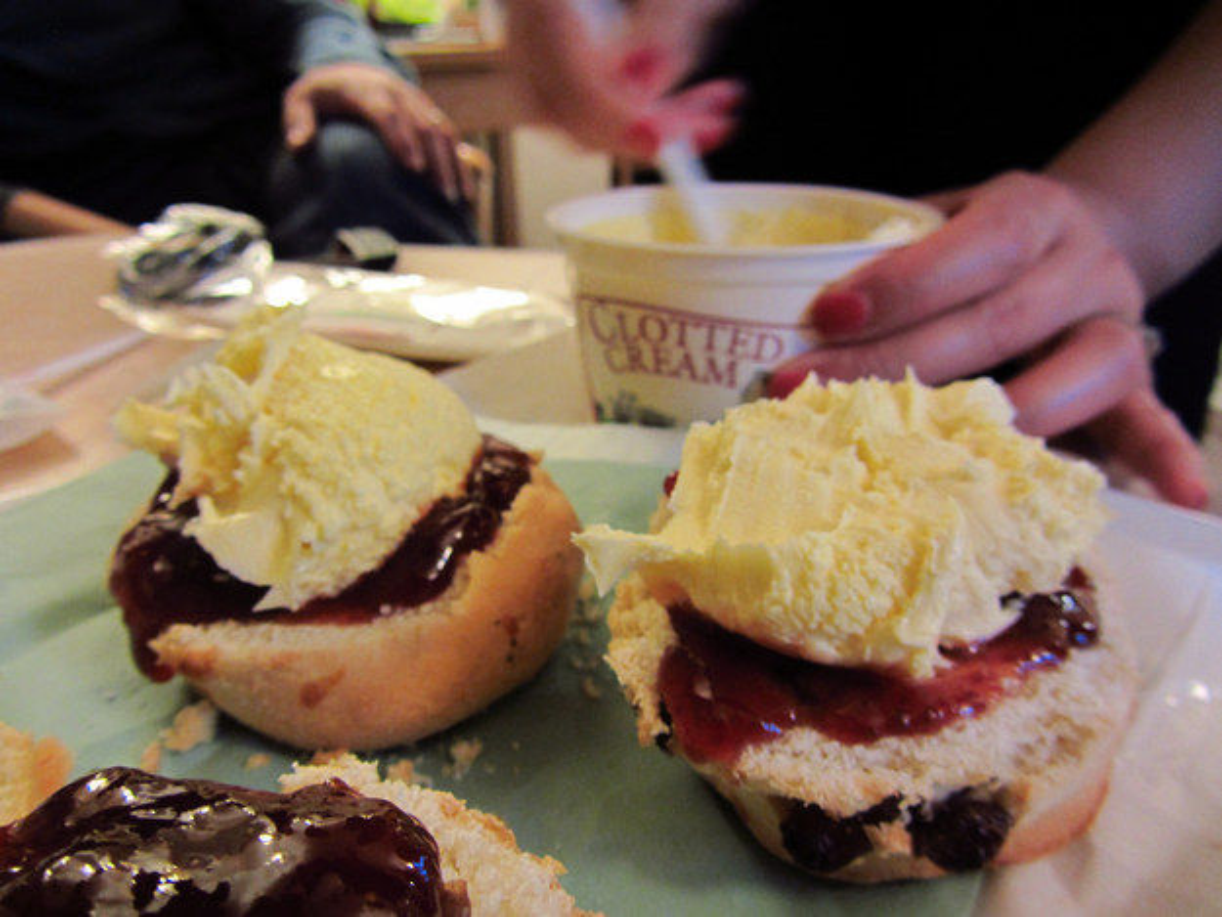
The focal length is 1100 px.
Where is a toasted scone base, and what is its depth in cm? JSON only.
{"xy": [917, 771], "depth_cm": 14.0}
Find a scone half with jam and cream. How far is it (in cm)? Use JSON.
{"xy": [878, 630], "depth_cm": 13.8}
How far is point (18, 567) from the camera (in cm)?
20.2
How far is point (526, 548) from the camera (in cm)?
18.1
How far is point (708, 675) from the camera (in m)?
0.148
